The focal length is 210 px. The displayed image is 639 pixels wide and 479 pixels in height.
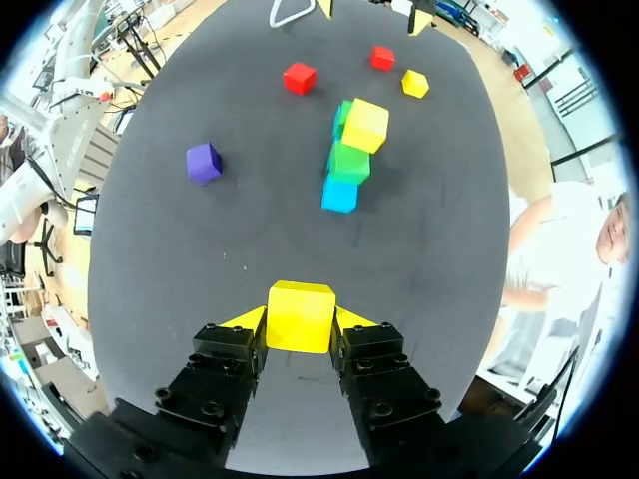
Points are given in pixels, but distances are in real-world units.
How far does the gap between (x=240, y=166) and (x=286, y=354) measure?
219mm

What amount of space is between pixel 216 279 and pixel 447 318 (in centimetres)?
29.6

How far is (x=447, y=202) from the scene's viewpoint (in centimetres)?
23.4

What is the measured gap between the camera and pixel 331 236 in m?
0.221

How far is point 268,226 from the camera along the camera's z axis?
0.219m

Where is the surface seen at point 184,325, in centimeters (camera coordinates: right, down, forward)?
(-14.5, 11.1, 20.3)

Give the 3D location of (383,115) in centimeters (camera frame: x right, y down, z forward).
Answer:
(6.2, -9.4, 14.2)

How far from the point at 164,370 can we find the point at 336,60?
0.520 metres

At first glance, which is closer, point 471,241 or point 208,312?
point 208,312

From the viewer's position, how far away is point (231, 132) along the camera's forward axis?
225 millimetres

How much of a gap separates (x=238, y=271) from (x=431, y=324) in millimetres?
247

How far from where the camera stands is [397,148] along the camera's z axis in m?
0.235

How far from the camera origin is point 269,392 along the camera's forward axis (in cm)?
20.1

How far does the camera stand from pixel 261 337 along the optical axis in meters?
0.082

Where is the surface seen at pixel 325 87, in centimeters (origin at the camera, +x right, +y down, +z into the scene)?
(2.7, -19.8, 23.8)

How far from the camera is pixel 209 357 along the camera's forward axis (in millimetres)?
64

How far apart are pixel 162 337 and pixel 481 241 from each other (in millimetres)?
461

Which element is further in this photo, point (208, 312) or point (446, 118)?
point (446, 118)

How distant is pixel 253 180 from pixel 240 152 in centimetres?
4.0

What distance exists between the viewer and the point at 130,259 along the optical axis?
0.205m
